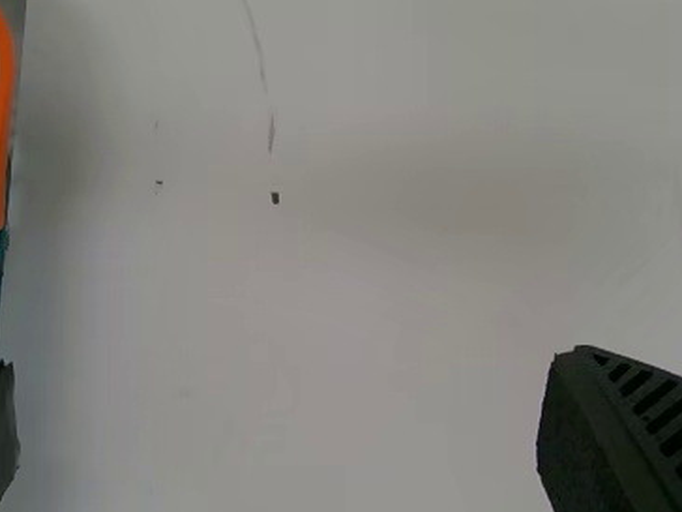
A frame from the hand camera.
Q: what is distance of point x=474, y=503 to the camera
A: 0.340 m
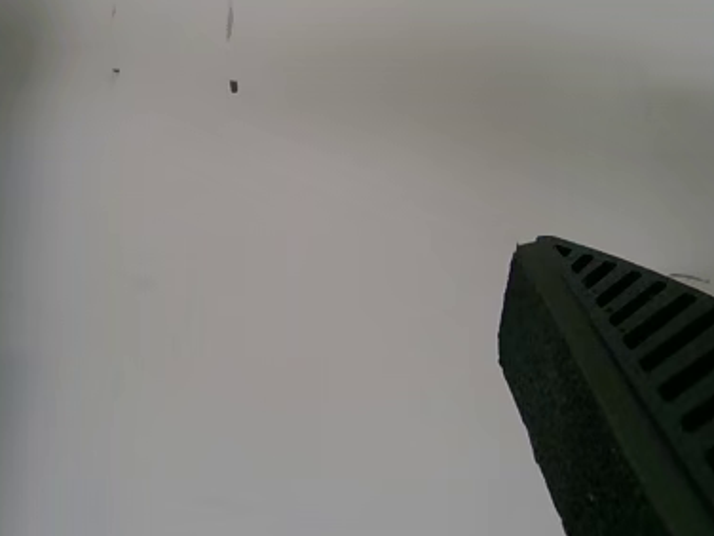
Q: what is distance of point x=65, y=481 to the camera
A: 0.311 m
